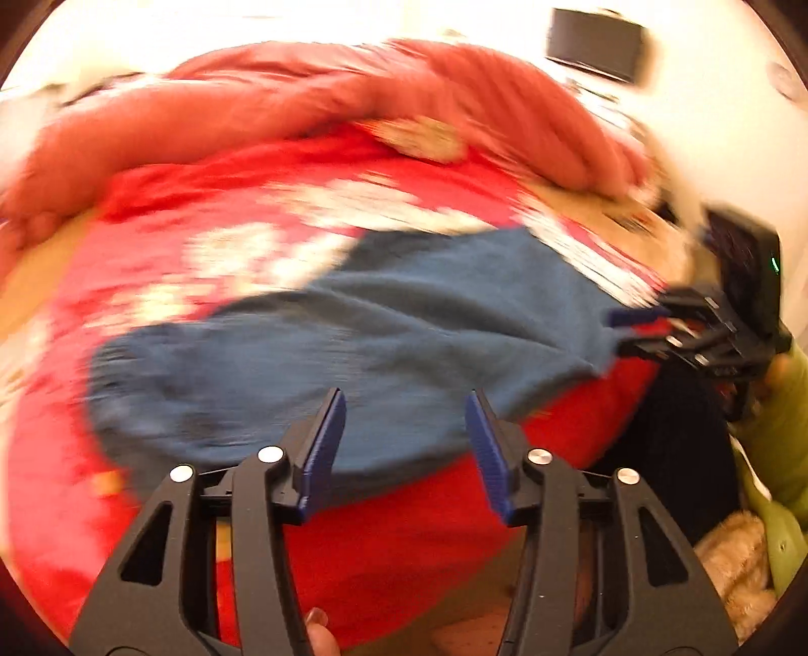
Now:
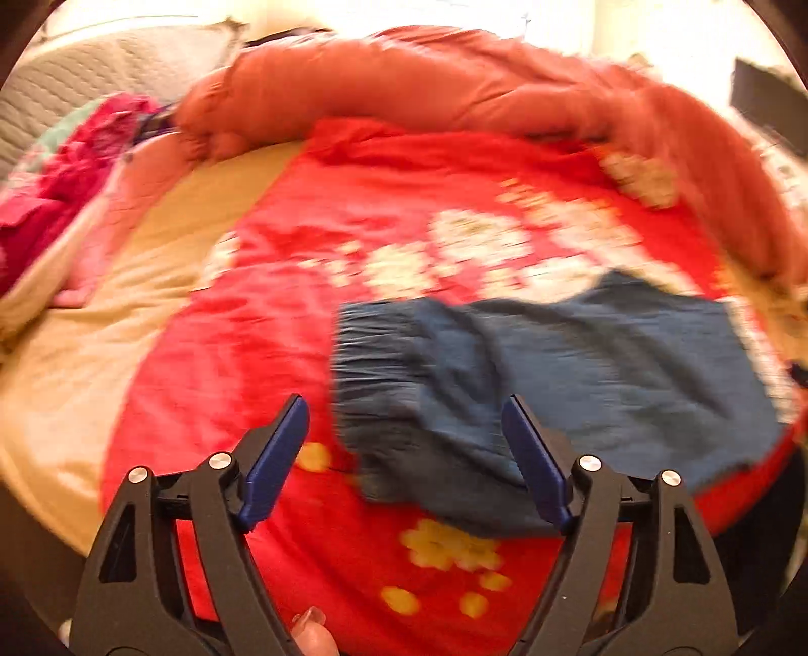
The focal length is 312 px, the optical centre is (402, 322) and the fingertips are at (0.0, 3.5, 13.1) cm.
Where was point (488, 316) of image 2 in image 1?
[220, 320]
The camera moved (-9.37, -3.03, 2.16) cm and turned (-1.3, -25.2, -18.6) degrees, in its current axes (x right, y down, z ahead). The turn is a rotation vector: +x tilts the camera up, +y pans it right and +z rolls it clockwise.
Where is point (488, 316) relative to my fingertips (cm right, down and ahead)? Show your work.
Match in image 1: (220, 320)
Lens distortion: too large to triangulate
Estimated depth: about 20.4 cm
Right of the camera: about 5.8 cm
Down from the camera: about -0.4 cm
Offset = (right, down, depth) - fingertips = (5.8, -0.4, 20.4) - (0.0, 3.5, 13.1) = (5.8, -3.9, 7.3) cm
Between the fingers? no
